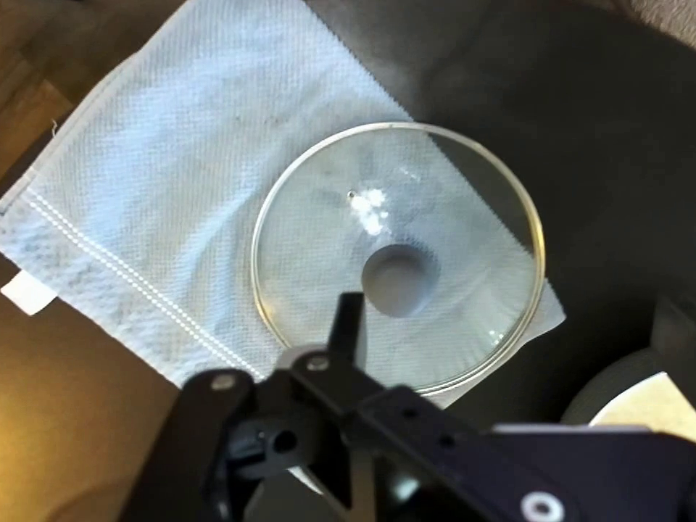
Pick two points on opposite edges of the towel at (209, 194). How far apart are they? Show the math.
Actual size: about 33.6 cm
Edges: (102, 326), (336, 38)
Size in the image = sqrt((336 - 102)^2 + (326 - 38)^2) = 371 px
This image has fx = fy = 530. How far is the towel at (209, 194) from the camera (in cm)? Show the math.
Depth = focal length * actual size / size in the image = 530 * 33.6 / 371 = 48.0 cm
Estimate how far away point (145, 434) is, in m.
0.534
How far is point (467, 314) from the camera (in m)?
0.507
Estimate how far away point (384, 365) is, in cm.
52.1
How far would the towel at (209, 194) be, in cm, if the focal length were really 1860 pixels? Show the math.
Depth = focal length * actual size / size in the image = 1860 * 33.6 / 371 = 168.5 cm
